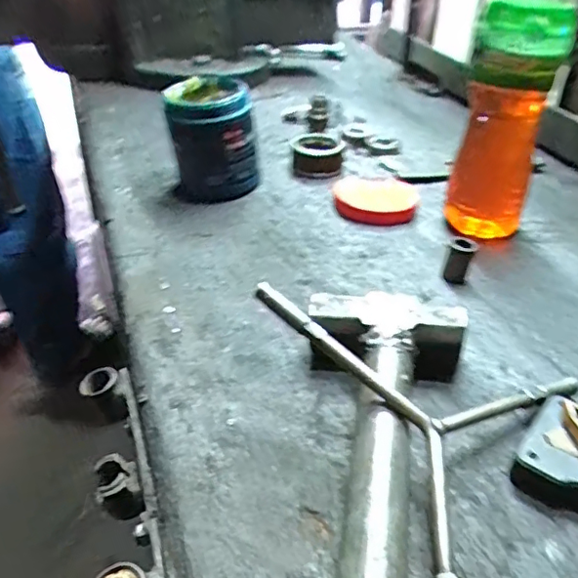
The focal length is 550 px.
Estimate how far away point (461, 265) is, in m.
0.473
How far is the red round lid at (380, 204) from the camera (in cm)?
58.4
